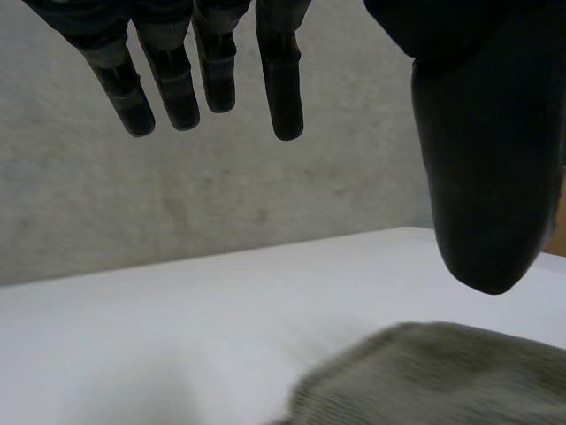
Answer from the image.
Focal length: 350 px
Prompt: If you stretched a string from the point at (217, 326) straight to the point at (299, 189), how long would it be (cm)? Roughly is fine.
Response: About 44 cm

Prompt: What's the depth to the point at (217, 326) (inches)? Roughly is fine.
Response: About 16 in

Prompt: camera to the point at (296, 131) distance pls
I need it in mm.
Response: About 149 mm

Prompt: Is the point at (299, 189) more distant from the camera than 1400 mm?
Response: No

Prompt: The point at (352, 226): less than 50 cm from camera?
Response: No

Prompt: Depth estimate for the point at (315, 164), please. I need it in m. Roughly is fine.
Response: About 0.79 m

